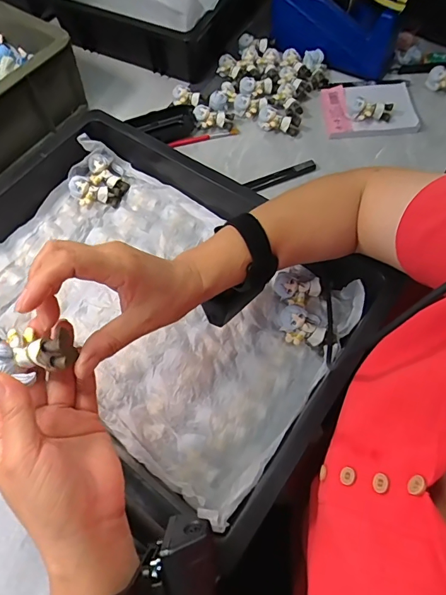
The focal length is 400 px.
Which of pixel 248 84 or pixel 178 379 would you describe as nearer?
pixel 178 379

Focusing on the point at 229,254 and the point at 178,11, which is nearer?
the point at 229,254

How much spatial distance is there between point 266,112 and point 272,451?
0.431m

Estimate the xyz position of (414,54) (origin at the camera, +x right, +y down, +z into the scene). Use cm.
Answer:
(25.0, -31.8, 51.9)

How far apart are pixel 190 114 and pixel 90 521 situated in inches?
20.41

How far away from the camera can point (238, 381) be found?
417 mm

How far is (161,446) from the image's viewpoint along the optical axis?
1.290 feet

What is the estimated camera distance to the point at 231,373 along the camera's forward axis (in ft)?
1.380

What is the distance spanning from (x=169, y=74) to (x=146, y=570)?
2.052 feet

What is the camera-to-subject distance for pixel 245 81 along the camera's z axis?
0.562m

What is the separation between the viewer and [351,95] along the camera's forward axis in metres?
0.523

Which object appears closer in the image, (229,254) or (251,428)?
(229,254)

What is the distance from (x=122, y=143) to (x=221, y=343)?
0.290 metres

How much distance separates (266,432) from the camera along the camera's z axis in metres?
0.396

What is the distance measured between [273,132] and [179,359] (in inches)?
13.43

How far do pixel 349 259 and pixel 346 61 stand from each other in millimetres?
311

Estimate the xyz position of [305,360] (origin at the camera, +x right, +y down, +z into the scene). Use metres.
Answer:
(0.086, 0.065, 0.425)

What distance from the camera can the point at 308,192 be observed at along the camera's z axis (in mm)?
362

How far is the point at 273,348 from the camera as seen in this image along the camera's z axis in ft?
1.409

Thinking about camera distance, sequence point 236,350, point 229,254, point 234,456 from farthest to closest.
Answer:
1. point 236,350
2. point 234,456
3. point 229,254

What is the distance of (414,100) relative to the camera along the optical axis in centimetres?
52.0

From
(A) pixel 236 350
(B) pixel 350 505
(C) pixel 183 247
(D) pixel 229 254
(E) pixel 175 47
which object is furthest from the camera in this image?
(E) pixel 175 47

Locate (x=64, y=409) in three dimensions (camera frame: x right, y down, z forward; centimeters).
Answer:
(-10.9, 7.6, 27.9)
